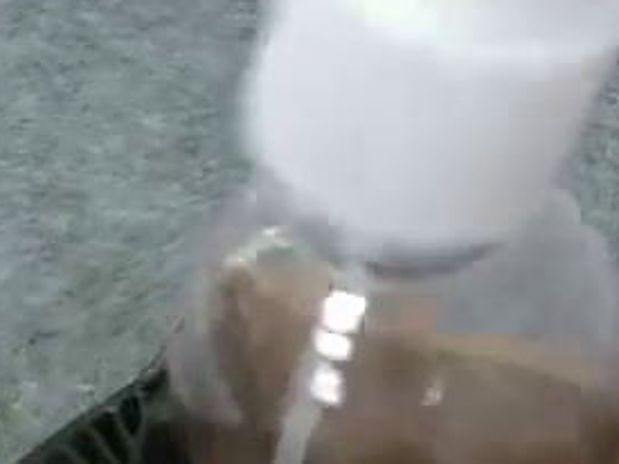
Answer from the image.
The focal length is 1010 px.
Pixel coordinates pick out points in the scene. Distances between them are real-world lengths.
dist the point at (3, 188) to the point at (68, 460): 18 centimetres
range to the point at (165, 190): 28 centimetres
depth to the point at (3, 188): 28 centimetres
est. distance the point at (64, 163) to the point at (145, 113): 3 centimetres
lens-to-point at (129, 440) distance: 11 centimetres
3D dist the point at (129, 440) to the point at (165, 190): 17 centimetres
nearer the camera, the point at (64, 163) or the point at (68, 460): the point at (68, 460)
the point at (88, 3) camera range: 33 centimetres
